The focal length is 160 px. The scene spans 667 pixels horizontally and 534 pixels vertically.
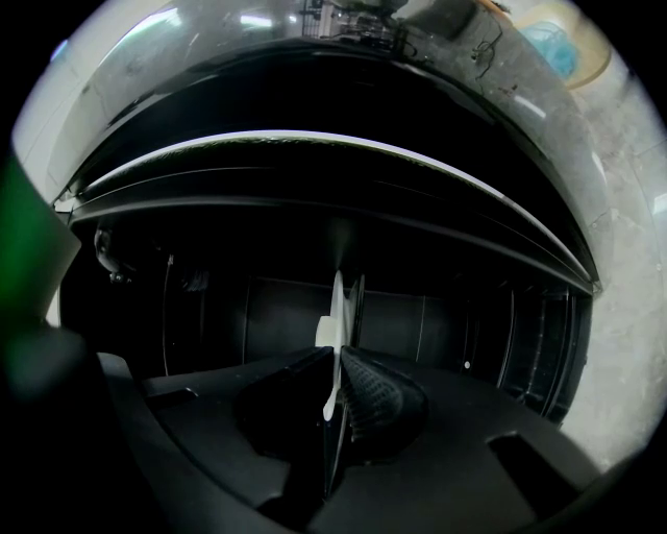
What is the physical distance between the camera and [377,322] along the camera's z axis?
353mm

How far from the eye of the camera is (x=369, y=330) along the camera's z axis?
0.350 metres

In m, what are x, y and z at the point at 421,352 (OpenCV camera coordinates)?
(0.219, 0.216, 0.346)

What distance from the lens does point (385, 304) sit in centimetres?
36.0

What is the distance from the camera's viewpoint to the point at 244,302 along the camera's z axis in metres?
0.357

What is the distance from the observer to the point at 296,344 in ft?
1.131

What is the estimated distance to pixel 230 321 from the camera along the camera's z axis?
34.6cm

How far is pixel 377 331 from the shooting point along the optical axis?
0.350m

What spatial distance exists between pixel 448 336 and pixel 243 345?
1.775 feet

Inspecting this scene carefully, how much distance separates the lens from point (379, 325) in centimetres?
35.2

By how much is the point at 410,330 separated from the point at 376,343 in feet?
0.297

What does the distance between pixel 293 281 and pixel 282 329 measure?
4.68 inches

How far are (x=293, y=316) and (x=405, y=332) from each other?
27.6cm

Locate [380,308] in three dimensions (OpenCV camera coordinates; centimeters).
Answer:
(10.6, 9.6, 35.8)

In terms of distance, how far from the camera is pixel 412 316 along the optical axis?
1.171 ft

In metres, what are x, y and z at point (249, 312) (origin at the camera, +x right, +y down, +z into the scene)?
(-0.215, 0.111, 0.353)
